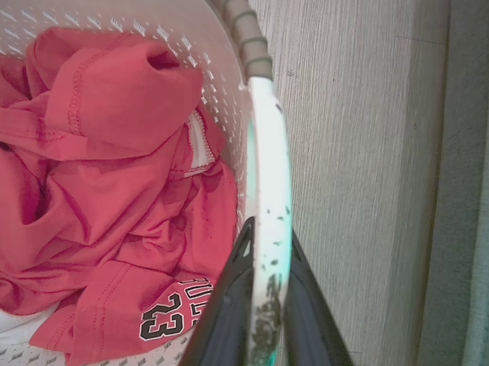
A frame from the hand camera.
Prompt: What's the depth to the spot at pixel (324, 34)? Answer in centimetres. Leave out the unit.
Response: 23.6

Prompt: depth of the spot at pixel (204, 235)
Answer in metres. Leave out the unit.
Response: 0.190

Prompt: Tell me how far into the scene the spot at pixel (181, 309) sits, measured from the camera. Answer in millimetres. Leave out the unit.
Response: 173

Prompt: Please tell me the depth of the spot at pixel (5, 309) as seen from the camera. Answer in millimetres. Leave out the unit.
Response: 185

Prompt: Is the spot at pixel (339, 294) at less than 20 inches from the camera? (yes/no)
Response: yes

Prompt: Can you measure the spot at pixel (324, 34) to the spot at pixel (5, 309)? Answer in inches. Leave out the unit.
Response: 13.6

